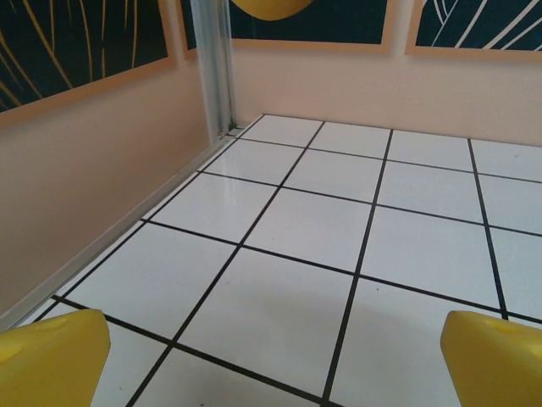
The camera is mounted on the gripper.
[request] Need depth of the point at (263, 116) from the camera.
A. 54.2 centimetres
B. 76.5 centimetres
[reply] A
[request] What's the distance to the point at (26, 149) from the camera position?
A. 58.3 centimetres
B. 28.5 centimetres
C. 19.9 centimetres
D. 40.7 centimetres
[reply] B
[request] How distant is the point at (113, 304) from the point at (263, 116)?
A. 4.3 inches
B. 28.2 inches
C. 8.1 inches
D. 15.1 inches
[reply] D
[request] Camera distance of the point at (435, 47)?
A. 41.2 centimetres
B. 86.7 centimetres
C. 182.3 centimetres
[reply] A
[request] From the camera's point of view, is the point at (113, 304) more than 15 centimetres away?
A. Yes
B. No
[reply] A
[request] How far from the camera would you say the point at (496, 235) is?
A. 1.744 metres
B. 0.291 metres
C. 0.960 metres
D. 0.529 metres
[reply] B
